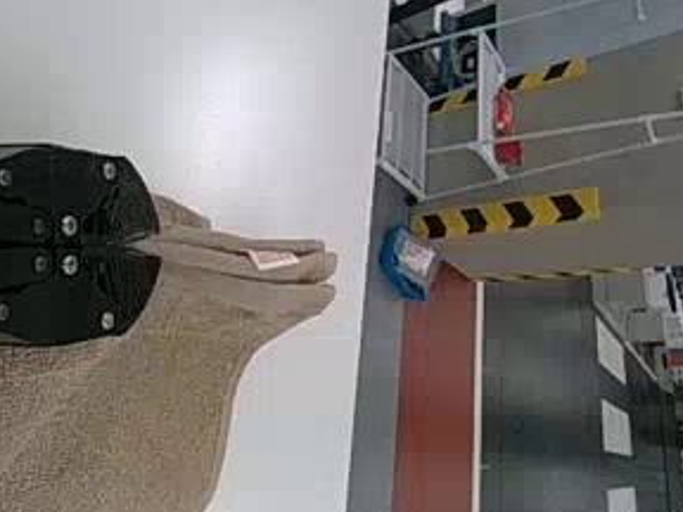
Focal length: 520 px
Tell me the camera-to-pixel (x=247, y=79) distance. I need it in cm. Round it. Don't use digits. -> forty-three centimetres
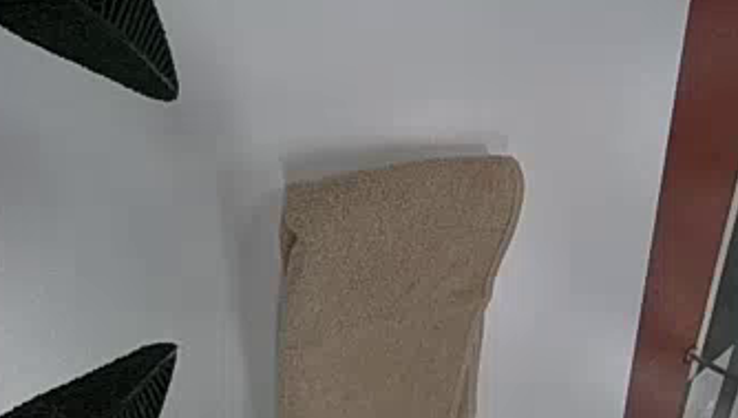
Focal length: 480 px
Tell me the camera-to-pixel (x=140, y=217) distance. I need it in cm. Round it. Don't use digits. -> twenty-four centimetres
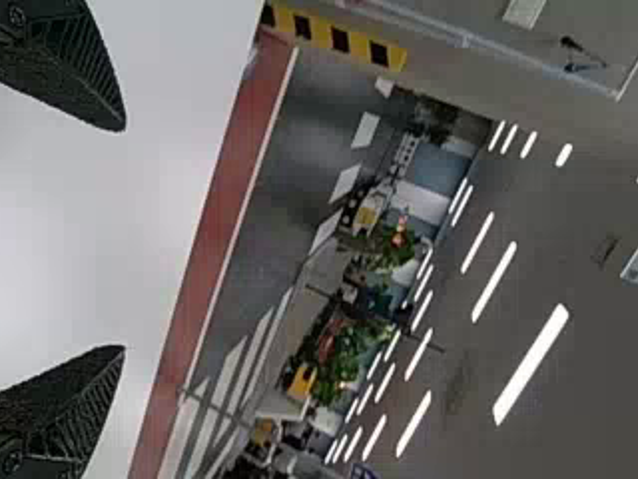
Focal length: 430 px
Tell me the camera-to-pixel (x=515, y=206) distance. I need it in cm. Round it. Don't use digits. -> seven hundred one centimetres
